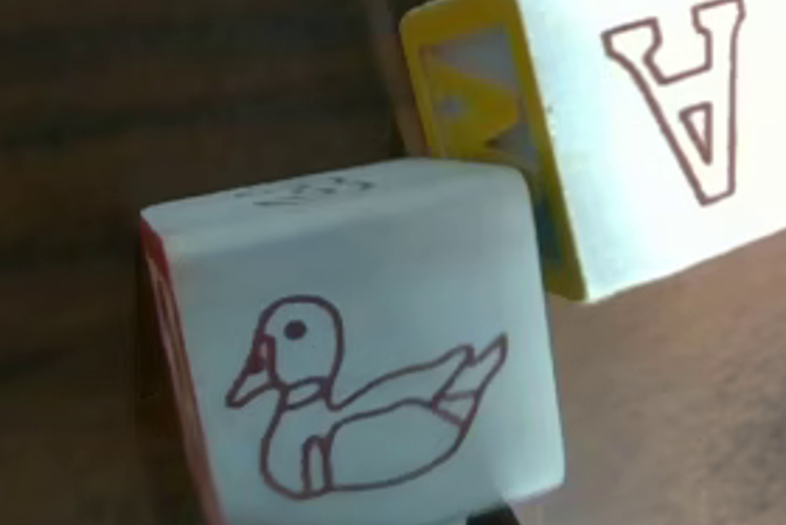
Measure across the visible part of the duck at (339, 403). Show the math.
True span: about 2.0 cm
Opposite edges: (234, 383), (468, 429)
Span in the image = sqrt((468 - 234)^2 + (429 - 383)^2) = 238 px
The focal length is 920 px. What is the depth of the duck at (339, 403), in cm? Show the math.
Depth = focal length * true span / span in the image = 920 * 2.0 / 238 = 7.7 cm
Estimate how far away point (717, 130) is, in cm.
8.4
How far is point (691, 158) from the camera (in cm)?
8.3
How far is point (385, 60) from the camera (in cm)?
10.3
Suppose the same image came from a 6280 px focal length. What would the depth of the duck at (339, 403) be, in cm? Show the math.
Depth = focal length * true span / span in the image = 6280 * 2.0 / 238 = 52.8 cm
